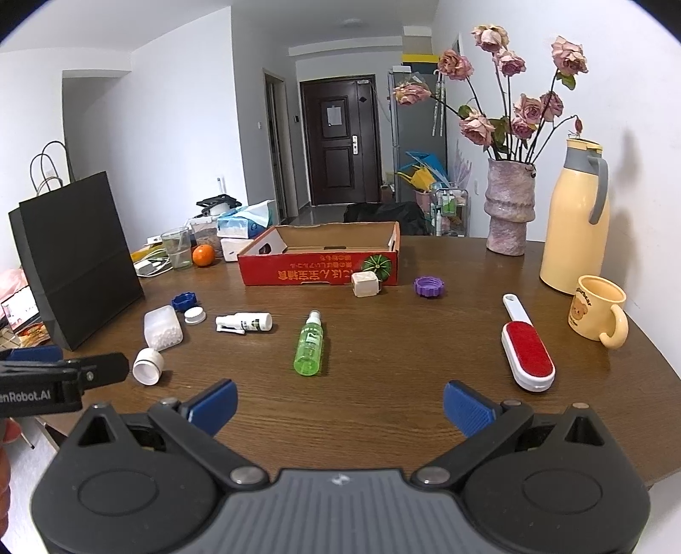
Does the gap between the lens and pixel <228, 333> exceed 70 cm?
no
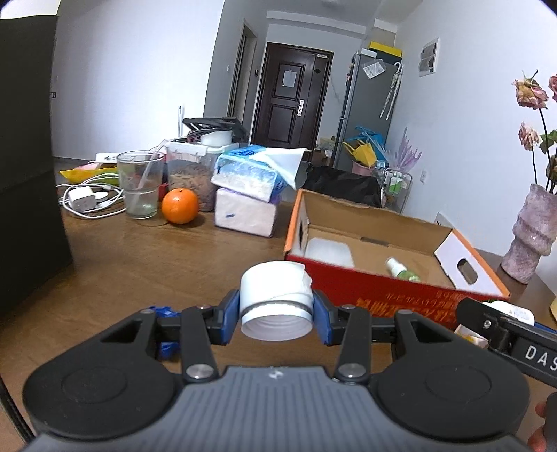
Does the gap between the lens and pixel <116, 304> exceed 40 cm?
no
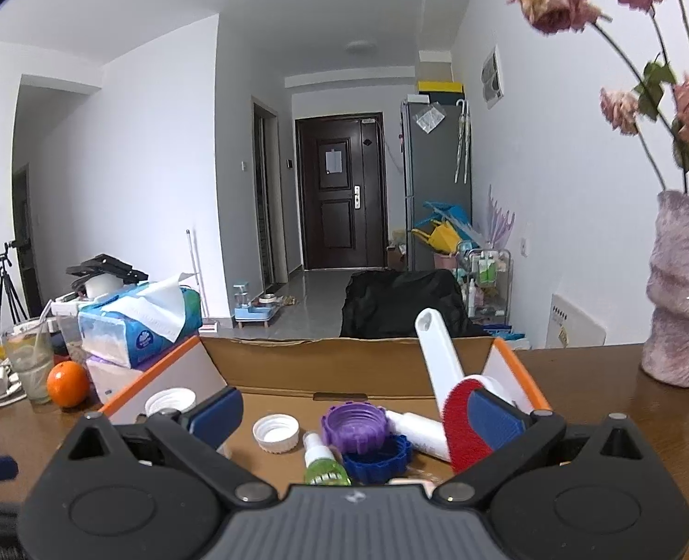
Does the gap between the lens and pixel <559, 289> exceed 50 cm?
yes
